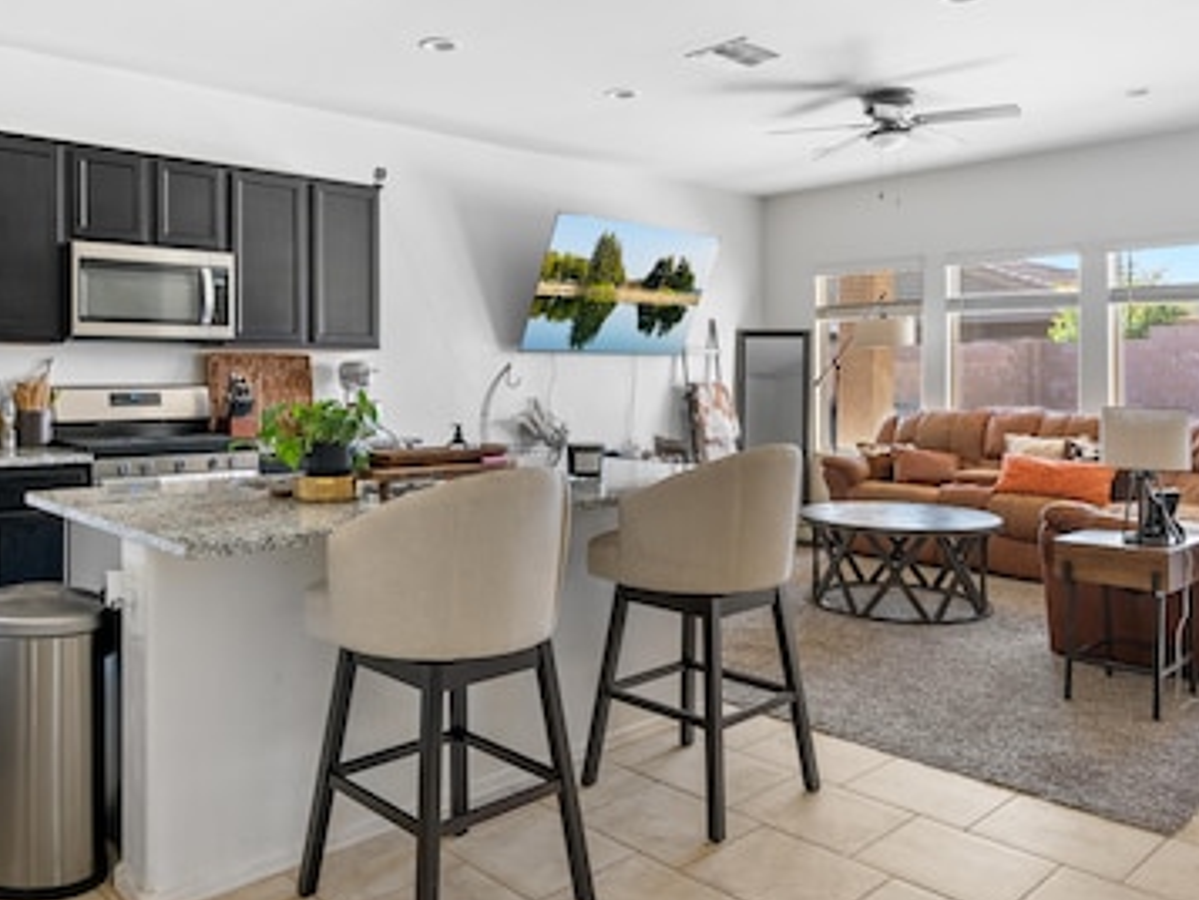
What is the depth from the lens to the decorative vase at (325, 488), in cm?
267.2
